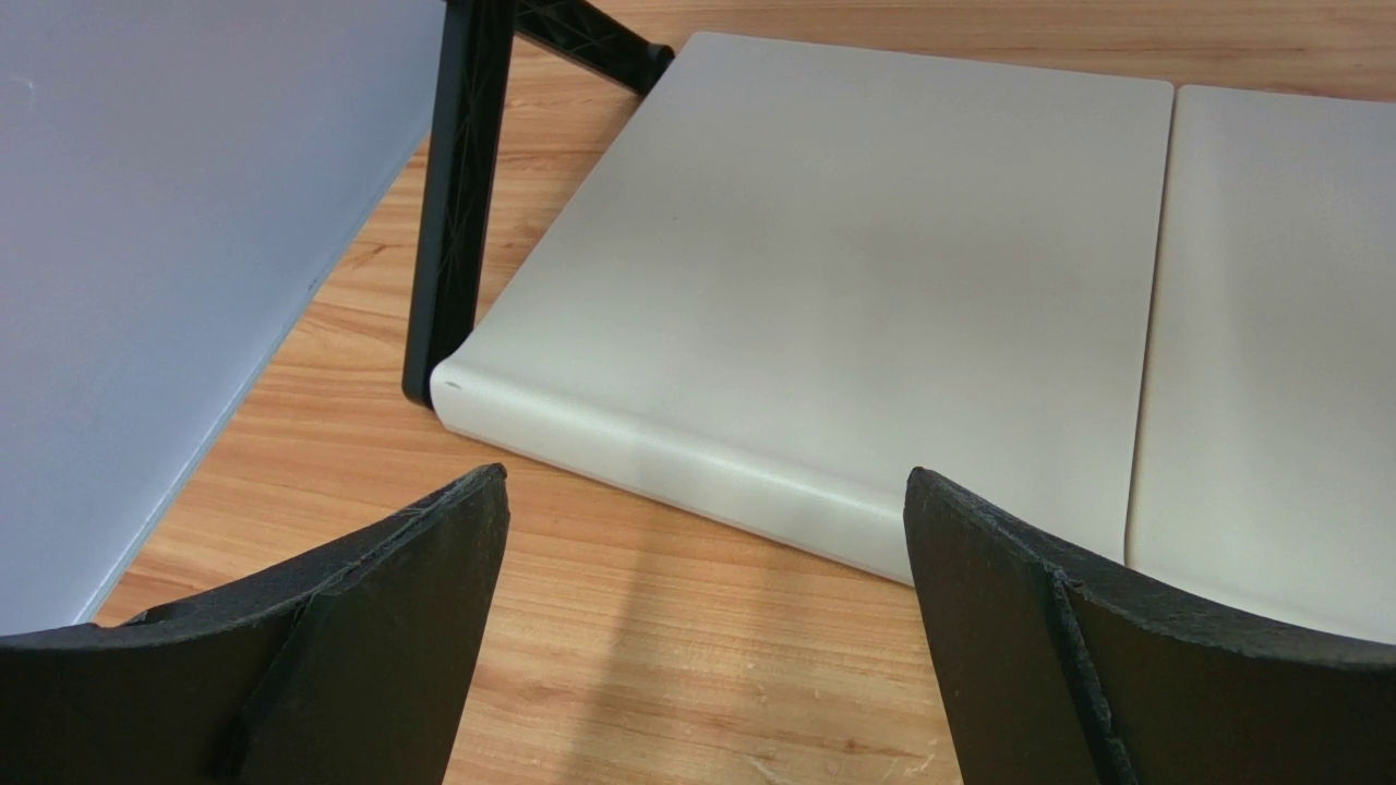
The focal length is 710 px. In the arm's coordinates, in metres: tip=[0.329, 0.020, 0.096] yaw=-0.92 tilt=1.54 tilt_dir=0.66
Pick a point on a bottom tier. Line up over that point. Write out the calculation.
Bottom tier: pixel (852, 279)
Where the gripper would land: (741, 637)
Offset right in the image ≈ 0.047 m
Offset up in the image ≈ 0.123 m
Image right, in the arm's axes = (cos(yaw), sin(yaw)) = (cos(-0.92), sin(-0.92)) = (0.606, -0.796)
Image up, in the arm's axes = (-sin(yaw), cos(yaw)) = (0.796, 0.606)
Move = offset right × image right + offset up × image up = 0.047 × (0.606, -0.796) + 0.123 × (0.796, 0.606) = (0.126, 0.037) m
New position = tip + move = (0.329, 0.020) + (0.126, 0.037) = (0.455, 0.057) m
Length of the move = √(0.126² + 0.037²) = 0.131 m
Lined up already (within 0.02 m)? 0.131 ≥ 0.02, so no
